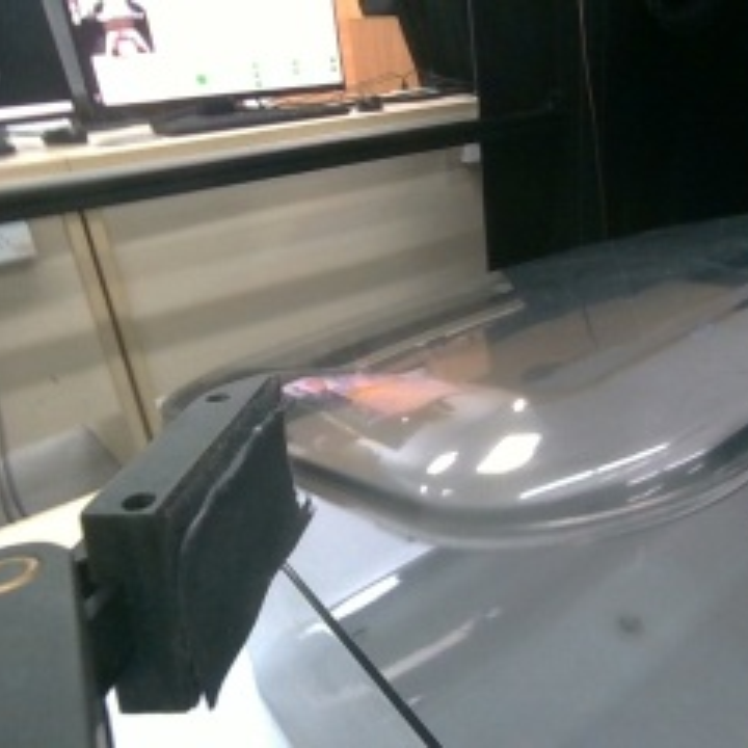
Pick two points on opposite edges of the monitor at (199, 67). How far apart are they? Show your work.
Real size ≈ 59.4 cm
Edges: (82, 67), (341, 67)
Size in the image = 341 - 82 = 259 px
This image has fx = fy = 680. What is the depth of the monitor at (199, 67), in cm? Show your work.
Distance from the camera = focal length · real size / size in the image = 680 · 59.4 / 259 = 156.0 cm
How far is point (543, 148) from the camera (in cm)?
138.5
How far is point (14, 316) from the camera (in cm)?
117.6
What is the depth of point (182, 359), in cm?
143.0
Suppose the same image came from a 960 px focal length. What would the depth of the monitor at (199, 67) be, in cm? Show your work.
Distance from the camera = focal length · real size / size in the image = 960 · 59.4 / 259 = 220.2 cm
